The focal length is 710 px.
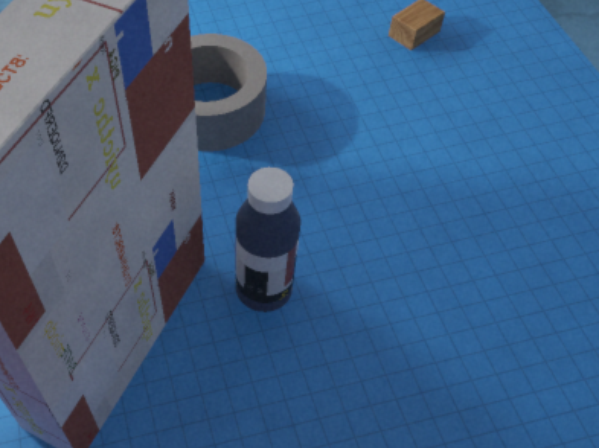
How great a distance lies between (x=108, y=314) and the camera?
0.441 metres

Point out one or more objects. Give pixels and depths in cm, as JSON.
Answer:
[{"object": "bottle", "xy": [267, 241], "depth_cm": 49.6}, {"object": "block", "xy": [416, 23], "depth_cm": 75.2}, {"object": "box", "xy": [55, 182], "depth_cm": 32.1}]

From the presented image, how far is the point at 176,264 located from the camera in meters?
0.529

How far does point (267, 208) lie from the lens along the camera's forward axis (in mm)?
476

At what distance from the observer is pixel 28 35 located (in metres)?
0.310

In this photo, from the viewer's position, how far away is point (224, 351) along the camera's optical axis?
552 millimetres

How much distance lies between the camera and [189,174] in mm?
486

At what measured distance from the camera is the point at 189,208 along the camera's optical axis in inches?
20.15

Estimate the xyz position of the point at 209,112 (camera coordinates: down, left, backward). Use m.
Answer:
(-0.100, 0.081, -0.634)

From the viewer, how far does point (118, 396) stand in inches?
20.33
